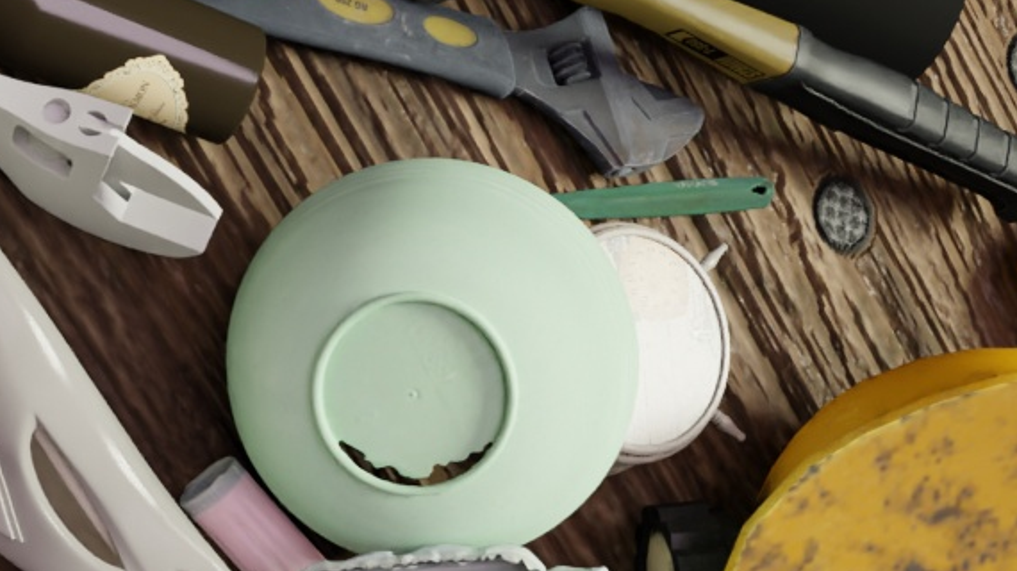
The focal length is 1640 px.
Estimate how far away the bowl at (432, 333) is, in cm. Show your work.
Endpoints: (226, 357), (638, 357)
Real size ≈ 14.1 cm
Apparent size = 638 − 226 = 412 px
Depth = focal length × real size ÷ apparent size = 1640 × 14.1 ÷ 412 = 56.1 cm
